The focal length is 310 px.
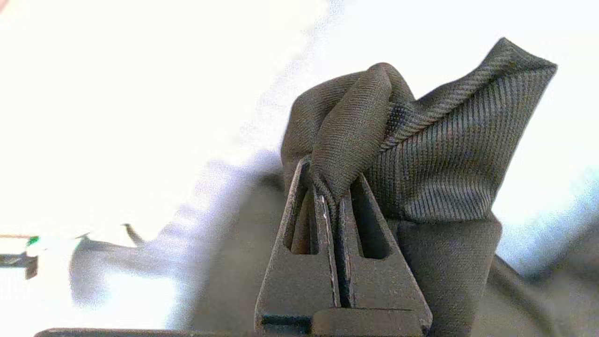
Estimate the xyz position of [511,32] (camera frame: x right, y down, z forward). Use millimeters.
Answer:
(184, -122, 262)

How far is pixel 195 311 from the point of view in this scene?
21.9 centimetres

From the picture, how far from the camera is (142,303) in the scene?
22.1cm

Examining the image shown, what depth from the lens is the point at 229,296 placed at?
0.218m

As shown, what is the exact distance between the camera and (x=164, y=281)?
225mm

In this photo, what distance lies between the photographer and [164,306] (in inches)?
8.66

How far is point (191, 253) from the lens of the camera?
226 mm

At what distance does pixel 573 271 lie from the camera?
234 mm

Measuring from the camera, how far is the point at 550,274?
23.5 centimetres

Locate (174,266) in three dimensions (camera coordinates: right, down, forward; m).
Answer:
(-0.094, 0.070, 0.227)

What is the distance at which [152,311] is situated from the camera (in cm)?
21.9

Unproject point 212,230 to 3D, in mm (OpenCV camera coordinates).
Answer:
(-65, 43, 227)

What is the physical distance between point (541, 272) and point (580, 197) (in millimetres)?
70
